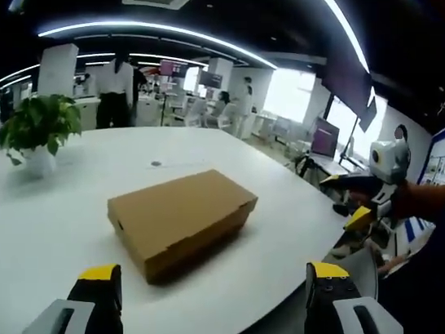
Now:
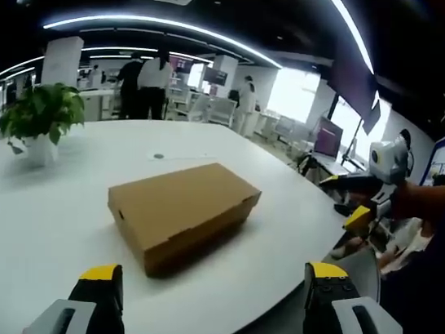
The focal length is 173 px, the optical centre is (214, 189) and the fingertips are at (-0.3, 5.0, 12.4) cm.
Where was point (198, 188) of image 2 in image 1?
[195, 196]
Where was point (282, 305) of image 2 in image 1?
[282, 306]
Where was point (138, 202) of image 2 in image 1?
[137, 212]
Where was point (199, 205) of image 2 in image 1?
[196, 214]
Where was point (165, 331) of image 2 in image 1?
out of view
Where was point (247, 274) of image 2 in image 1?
[246, 279]
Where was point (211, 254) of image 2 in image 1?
[210, 260]
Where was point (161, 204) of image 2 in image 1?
[159, 214]
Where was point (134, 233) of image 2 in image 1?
[134, 243]
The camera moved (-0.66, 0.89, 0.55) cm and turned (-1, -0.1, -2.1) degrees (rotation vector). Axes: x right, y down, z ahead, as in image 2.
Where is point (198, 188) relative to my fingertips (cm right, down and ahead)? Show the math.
Same point in image 1: (195, 196)
Lens distortion: small
Corrected for the turn = (195, 196) rotated by (1, 0.1, 2.1) degrees = (195, 192)
Disparity in y = 192 − 188 = 4 px, too small to triangulate
Estimated depth ≈ 35.5 cm
Right of the camera ≈ -3.3 cm
Down from the camera ≈ -0.4 cm
Offset = (right, down, depth) − fingertips = (-3.3, -0.4, 35.5) − (-0.3, 5.0, 12.4) = (-3.0, -5.4, 23.1) cm
Would closing now pinch that exact spot? no
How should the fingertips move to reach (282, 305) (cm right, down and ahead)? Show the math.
Same point in image 1: (282, 306)
Lens distortion: too large to triangulate
Estimated depth ≈ 25.9 cm
Right of the camera ≈ 13.1 cm
Down from the camera ≈ 22.1 cm
Offset = (right, down, depth) − fingertips = (13.1, 22.1, 25.9) − (-0.3, 5.0, 12.4) = (13.4, 17.1, 13.5) cm
Would closing now pinch that exact spot? no
